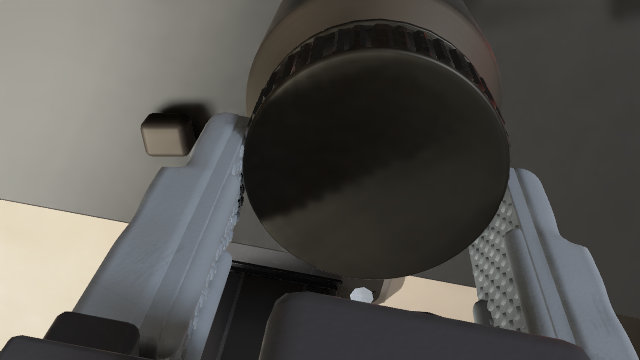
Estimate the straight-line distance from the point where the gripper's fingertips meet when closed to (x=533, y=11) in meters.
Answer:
0.180

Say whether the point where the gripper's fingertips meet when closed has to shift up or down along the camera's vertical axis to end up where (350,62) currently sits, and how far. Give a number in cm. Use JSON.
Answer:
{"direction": "up", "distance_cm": 2.7}

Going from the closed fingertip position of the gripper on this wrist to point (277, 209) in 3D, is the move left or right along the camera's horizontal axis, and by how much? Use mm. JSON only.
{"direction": "left", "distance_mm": 23}

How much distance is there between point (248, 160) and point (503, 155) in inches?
2.36

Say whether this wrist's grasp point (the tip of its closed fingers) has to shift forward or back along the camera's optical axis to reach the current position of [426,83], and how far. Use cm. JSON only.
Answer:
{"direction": "back", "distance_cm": 3.0}

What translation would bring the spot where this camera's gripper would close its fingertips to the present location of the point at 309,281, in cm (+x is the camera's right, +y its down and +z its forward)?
(-3.2, 18.5, 91.5)

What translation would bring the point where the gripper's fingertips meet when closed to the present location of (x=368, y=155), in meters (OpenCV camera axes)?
(-0.001, -0.007, -0.020)

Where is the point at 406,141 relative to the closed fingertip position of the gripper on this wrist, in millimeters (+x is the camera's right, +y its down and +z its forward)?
(8, -10, -22)

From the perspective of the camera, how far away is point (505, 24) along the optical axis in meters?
0.292

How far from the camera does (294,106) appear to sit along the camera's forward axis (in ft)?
0.435

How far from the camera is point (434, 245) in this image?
15.0 centimetres

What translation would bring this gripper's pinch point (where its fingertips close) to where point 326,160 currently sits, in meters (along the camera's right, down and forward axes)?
(-0.011, -0.006, -0.019)

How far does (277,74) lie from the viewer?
0.138 m

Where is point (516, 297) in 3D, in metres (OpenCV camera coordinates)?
(0.041, 0.025, 0.122)

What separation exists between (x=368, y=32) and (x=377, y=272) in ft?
0.204

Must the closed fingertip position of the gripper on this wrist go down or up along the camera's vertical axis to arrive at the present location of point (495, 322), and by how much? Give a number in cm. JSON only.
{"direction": "down", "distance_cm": 3.1}

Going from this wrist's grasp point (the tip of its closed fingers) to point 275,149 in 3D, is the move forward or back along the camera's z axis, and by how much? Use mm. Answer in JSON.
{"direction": "back", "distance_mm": 19}

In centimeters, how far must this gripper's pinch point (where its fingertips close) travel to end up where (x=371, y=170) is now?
1.8

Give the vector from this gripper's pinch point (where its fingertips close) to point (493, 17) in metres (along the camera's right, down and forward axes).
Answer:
(0.074, -0.082, 0.133)

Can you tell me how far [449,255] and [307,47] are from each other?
64 mm
